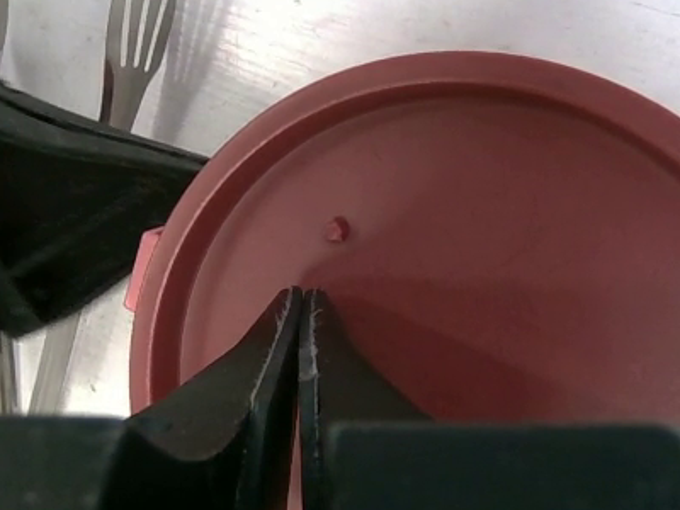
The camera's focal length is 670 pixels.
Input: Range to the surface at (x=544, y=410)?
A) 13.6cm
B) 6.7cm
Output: A) 13.6cm
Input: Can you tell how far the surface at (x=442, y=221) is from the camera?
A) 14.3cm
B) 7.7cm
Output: A) 14.3cm
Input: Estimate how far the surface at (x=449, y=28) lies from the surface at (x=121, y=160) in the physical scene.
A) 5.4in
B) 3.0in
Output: A) 5.4in
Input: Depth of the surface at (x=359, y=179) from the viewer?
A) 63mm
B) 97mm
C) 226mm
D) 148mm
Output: D) 148mm
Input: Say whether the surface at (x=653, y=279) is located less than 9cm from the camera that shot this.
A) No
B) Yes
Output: A) No
